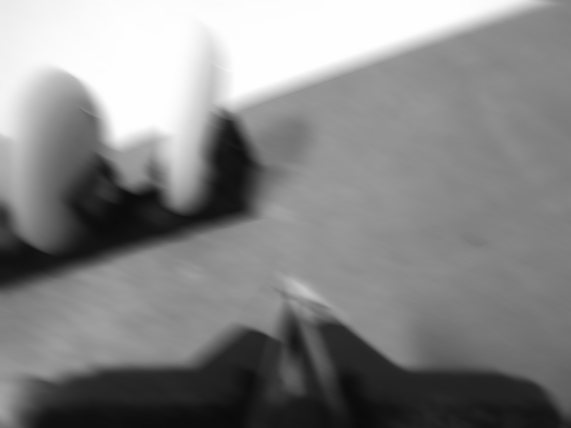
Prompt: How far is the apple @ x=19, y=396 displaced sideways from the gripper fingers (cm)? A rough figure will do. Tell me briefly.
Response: That's 15 cm left.

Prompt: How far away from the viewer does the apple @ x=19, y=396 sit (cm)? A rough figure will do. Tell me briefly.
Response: Depth: 23 cm.

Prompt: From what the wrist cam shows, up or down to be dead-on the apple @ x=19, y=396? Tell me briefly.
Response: Should be down.

